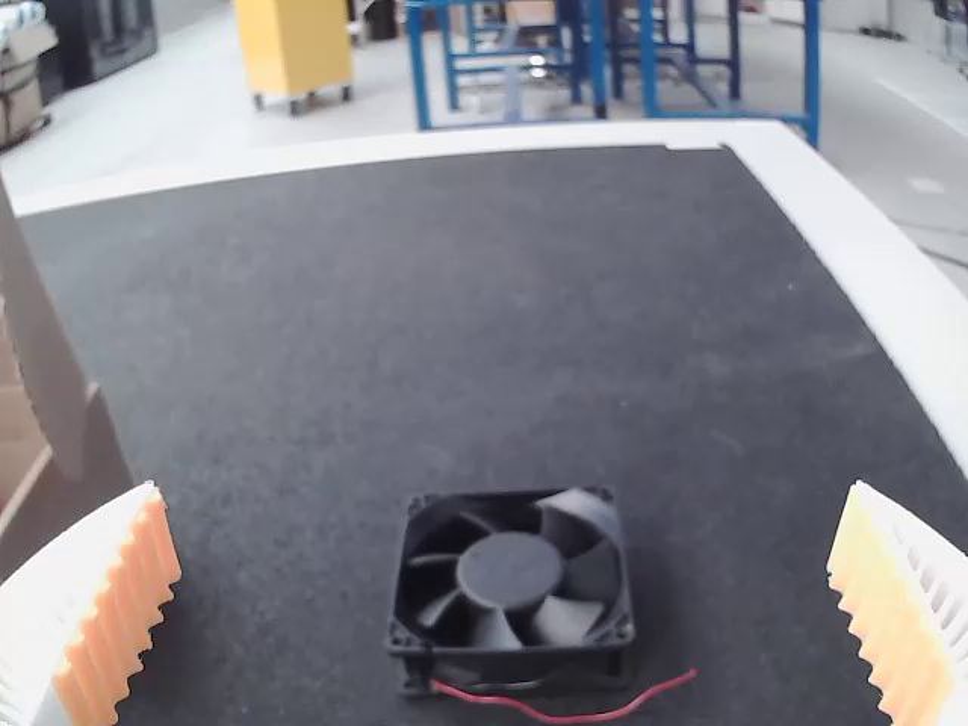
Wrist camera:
Query: Please tell me the depth of the box at 62,460 as seen from the camera.
a) 50.5cm
b) 31.8cm
Result: b
Query: How wide does the hand have to open to take the black cooling fan?
a) 9.2cm
b) 3.6cm
c) 5.7cm
d) 14.6cm
Result: a
